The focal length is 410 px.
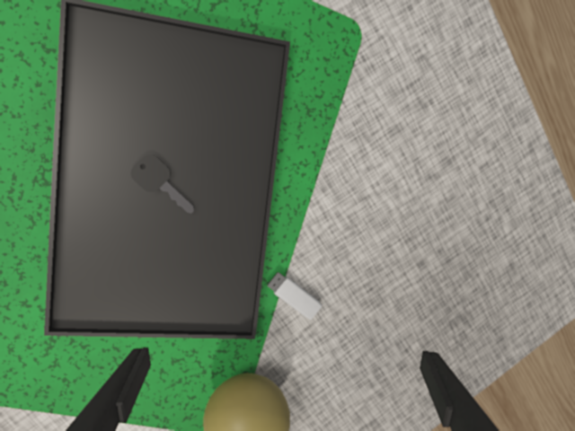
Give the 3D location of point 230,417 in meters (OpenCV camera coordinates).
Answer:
(-0.040, 0.142, 0.291)

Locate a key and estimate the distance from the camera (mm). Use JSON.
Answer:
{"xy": [157, 180], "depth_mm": 303}

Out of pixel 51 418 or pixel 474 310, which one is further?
pixel 474 310

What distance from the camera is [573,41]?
1.371 meters

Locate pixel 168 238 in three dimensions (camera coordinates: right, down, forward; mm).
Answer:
(-91, 17, 315)

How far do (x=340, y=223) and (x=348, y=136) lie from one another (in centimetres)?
7.2

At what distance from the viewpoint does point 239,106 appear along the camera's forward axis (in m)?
0.312

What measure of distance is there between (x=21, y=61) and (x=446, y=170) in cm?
33.6

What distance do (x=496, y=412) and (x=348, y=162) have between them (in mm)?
1597

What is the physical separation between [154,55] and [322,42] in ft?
0.416

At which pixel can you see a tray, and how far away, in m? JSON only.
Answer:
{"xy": [210, 157], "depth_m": 0.313}

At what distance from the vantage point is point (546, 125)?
1396 millimetres

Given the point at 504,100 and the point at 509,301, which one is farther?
the point at 509,301

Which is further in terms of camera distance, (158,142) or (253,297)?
(253,297)

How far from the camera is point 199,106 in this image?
30.5 centimetres

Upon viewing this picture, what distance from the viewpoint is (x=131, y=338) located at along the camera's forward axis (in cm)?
32.3

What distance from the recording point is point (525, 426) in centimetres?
157.6

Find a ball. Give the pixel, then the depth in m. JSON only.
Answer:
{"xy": [247, 406], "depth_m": 0.294}

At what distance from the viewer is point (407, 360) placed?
15.13 inches

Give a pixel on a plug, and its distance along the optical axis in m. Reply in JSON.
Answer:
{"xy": [294, 295], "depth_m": 0.340}

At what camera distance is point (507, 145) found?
0.374 metres
